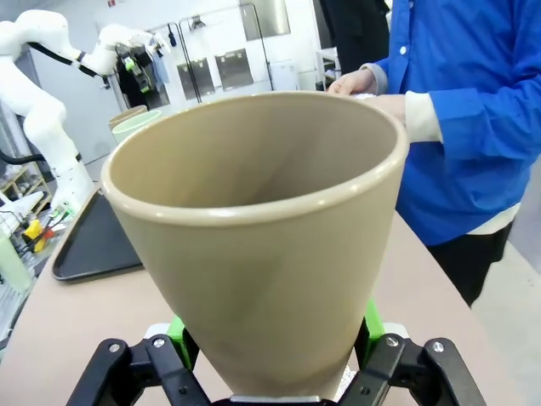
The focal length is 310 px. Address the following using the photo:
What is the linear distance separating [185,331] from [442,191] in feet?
1.603

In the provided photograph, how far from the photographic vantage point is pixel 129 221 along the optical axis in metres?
0.063

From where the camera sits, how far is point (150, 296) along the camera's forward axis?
1.144 ft

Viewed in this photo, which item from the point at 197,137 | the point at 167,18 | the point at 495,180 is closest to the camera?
the point at 197,137

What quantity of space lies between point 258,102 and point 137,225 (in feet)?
0.233

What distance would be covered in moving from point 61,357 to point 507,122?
63.7cm

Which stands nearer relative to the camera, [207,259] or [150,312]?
[207,259]

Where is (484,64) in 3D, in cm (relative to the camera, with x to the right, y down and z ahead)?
(31.2, -20.6, 34.3)

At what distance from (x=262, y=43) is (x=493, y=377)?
13.833ft

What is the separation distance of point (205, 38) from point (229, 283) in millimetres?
4195

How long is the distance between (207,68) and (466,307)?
13.591 ft

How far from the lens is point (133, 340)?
0.294 meters

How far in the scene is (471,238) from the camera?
0.474m

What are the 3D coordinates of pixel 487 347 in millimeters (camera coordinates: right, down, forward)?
(192, 127, 203)

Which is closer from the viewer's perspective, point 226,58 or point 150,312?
point 150,312

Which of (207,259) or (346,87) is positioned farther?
(346,87)

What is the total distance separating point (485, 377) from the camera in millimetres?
182

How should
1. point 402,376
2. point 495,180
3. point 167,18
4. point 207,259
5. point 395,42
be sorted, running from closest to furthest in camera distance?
point 207,259 → point 402,376 → point 495,180 → point 395,42 → point 167,18

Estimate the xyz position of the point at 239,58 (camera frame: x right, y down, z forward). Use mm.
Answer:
(-416, -1924, 3795)

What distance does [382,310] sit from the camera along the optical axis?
0.272 meters

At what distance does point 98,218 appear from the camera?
55.1 centimetres

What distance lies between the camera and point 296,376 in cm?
9.9

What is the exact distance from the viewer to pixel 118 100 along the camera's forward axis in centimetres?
368.8
